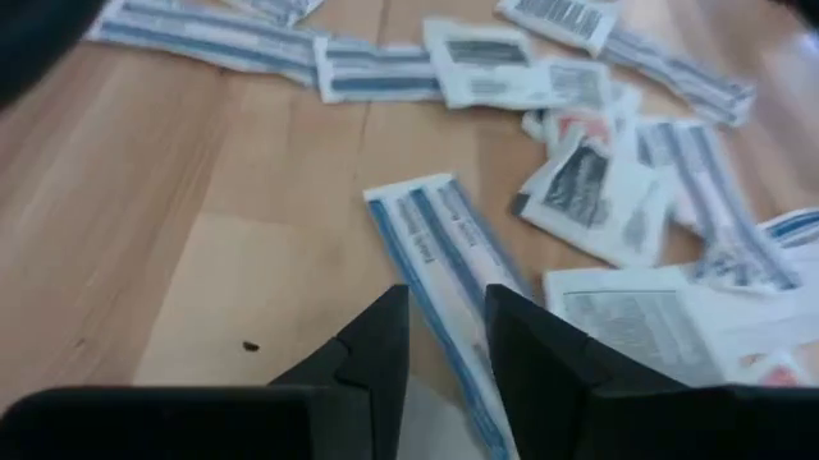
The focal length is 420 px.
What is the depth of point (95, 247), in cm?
10.9
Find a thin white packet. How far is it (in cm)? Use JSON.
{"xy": [572, 21], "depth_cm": 21.2}
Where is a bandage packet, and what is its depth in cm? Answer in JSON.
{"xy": [490, 76], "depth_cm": 17.2}
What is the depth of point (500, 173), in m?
0.152
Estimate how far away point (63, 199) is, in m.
0.115
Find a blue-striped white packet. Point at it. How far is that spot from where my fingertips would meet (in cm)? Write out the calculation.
Where the fingertips would meet: pixel (450, 306), depth ≈ 11.0 cm
Blue-striped white packet: pixel (374, 74), depth ≈ 16.4 cm
Ahead = object depth - fingertip depth = 16.4 - 11.0 = 5.4 cm
Right of the fingertips ≈ -2.5 cm
Down from the fingertips ≈ -8.2 cm
Total distance = sqrt(ahead^2 + right^2 + down^2) = sqrt(5.4^2 + (-2.5)^2 + (-8.2)^2) = 10.1 cm
